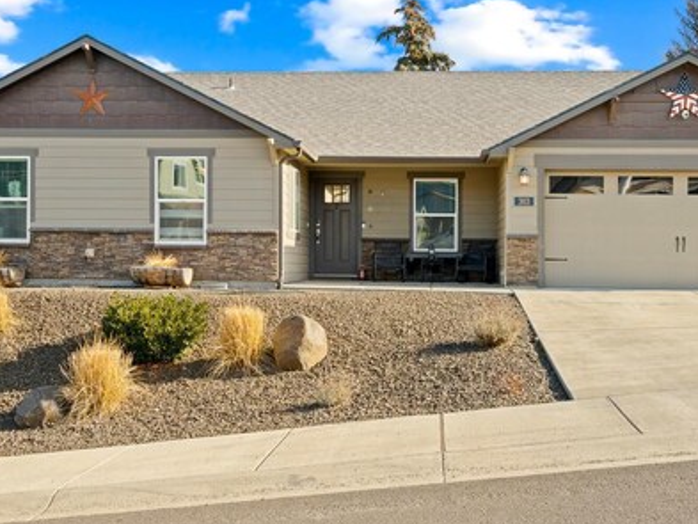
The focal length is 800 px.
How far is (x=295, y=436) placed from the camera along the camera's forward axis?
24.0ft

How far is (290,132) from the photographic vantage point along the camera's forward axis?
1773cm

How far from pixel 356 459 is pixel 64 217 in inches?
433

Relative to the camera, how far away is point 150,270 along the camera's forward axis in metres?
14.6

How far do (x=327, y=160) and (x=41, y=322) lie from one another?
24.6 ft

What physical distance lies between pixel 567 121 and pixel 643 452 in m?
10.0

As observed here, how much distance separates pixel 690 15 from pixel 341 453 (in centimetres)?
3258

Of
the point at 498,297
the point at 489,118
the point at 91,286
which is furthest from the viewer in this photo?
the point at 489,118

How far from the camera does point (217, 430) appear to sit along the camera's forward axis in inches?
311

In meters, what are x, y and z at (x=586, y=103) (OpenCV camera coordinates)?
(4.50, -2.99, 14.86)

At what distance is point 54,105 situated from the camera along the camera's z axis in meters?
15.5

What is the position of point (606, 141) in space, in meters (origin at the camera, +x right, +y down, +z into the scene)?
(4.93, -2.31, 15.08)

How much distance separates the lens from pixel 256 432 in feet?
25.1

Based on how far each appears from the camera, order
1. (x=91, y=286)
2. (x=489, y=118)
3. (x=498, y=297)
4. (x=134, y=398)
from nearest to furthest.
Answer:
1. (x=134, y=398)
2. (x=498, y=297)
3. (x=91, y=286)
4. (x=489, y=118)

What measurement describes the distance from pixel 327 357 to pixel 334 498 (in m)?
4.10

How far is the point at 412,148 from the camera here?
668 inches

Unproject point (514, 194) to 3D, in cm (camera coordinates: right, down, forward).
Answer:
(320, -131, 1531)

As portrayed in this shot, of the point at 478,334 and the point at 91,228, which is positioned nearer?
the point at 478,334

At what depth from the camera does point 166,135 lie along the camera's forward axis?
15.4 meters

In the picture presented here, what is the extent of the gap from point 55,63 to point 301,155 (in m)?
5.07

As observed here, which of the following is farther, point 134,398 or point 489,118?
point 489,118

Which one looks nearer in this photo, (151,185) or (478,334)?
(478,334)

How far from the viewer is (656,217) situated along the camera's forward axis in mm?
15174
